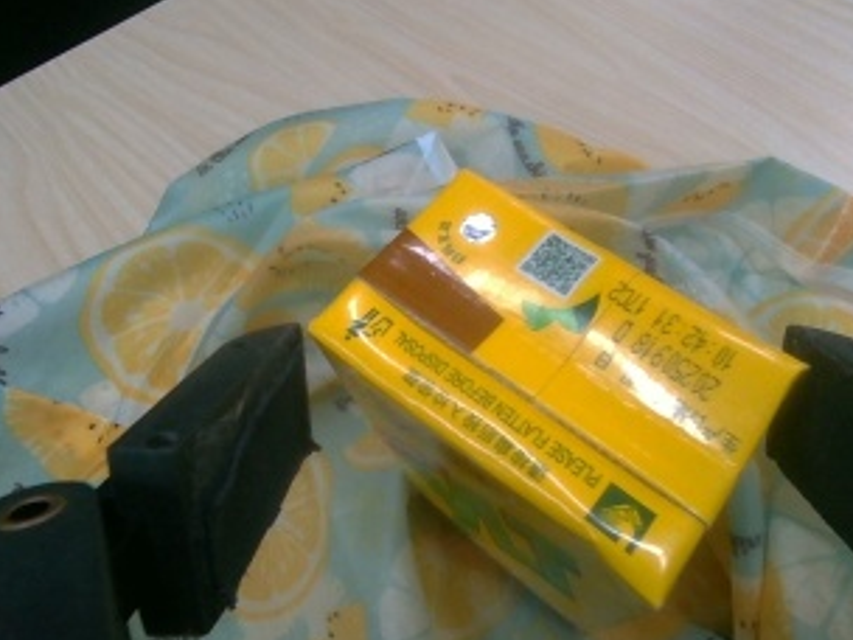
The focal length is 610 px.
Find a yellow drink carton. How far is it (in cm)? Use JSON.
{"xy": [571, 400], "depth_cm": 8.6}
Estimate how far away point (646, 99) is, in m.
0.27
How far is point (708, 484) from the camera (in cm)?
8.0
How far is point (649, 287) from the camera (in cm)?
9.4
